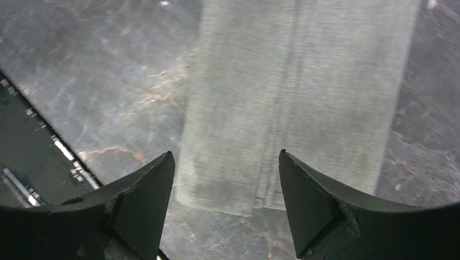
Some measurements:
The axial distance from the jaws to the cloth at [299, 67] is 9.0 cm.
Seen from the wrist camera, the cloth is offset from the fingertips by 6.3 cm right.
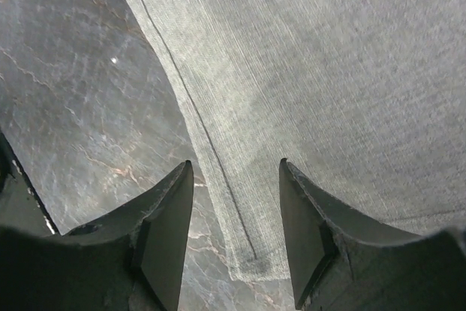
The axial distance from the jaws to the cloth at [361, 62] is 4.0 cm.
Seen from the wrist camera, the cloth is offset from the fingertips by 5.9 cm right.
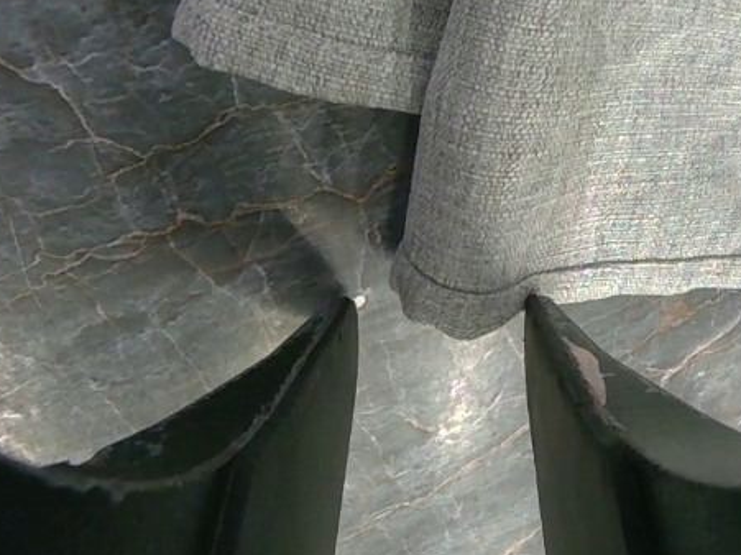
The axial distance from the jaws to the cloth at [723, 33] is 4.8 cm.
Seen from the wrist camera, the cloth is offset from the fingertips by 6.2 cm right.
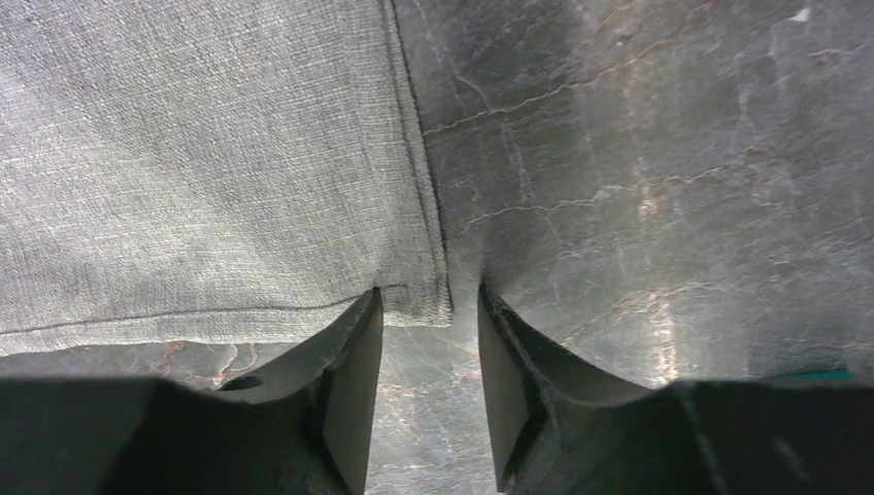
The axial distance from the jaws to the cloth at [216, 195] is 2.5 cm.
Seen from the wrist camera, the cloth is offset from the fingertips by 7.0 cm left.
